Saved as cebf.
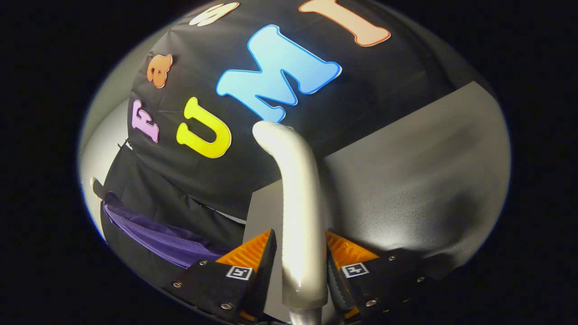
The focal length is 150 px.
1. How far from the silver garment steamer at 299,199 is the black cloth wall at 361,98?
45.5 cm
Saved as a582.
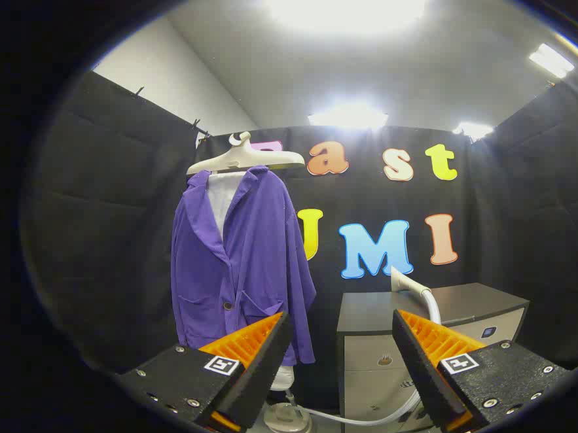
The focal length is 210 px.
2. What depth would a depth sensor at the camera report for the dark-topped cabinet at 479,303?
35.1 cm
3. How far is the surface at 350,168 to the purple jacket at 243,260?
85.2 cm
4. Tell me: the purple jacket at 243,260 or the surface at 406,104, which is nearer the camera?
the purple jacket at 243,260
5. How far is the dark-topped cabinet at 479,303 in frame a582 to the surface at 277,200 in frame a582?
62.2 cm
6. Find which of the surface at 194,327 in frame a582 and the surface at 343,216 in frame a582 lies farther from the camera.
the surface at 343,216 in frame a582
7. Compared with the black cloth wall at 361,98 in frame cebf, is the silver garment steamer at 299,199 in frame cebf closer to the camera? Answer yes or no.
yes
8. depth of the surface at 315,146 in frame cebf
55.5 cm
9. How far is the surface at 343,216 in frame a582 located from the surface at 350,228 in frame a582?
7.8 cm
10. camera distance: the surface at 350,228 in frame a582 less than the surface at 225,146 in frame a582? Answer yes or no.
yes
